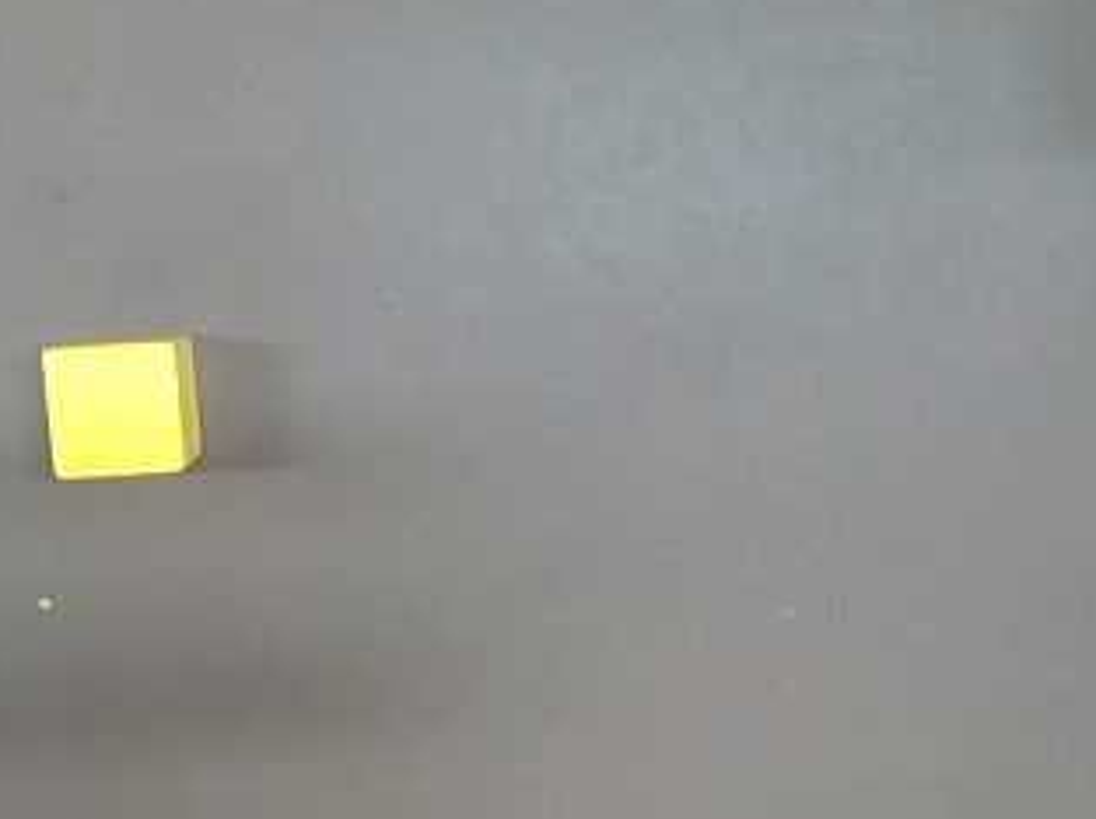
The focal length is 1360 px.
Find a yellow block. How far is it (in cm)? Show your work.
Pixel: (124, 397)
Edge pixels: (117, 345), (127, 474)
Size in the image = sqrt((127 - 117)**2 + (474 - 345)**2) = 129 px
True size ~ 4.8 cm
Distance = focal length * true size / size in the image = 1360 * 4.8 / 129 = 50.6 cm
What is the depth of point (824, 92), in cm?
53.0
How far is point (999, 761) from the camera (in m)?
0.58
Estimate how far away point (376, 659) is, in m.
0.58
